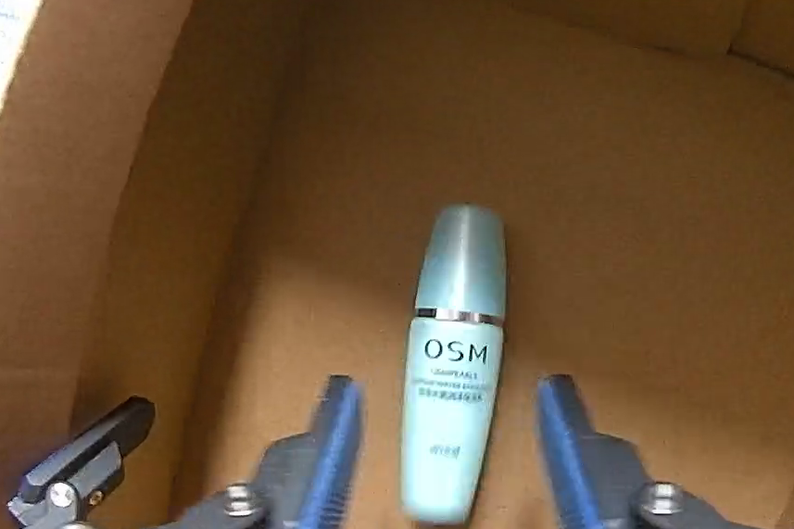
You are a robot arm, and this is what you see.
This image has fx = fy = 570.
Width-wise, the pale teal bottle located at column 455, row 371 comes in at 2.6 centimetres.
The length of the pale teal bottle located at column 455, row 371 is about 9.1 centimetres.
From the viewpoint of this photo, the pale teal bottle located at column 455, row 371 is 15.2 centimetres away.
